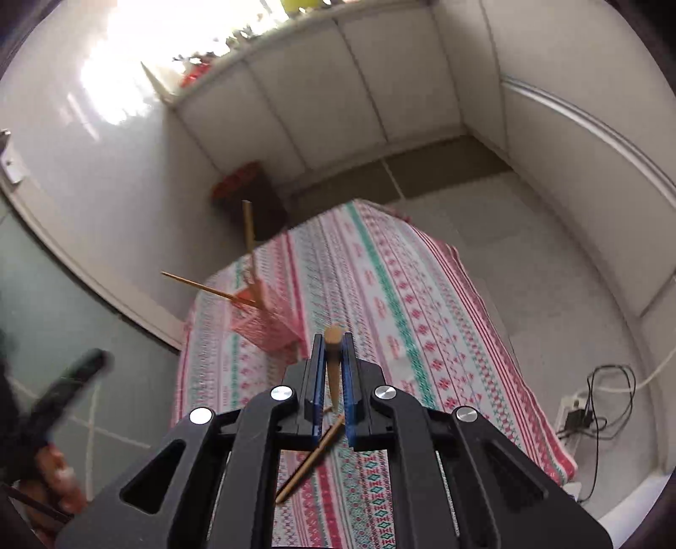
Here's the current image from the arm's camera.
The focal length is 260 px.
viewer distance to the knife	Knife not found
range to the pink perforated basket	37.2 cm
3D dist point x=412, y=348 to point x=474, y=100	102.9 cm
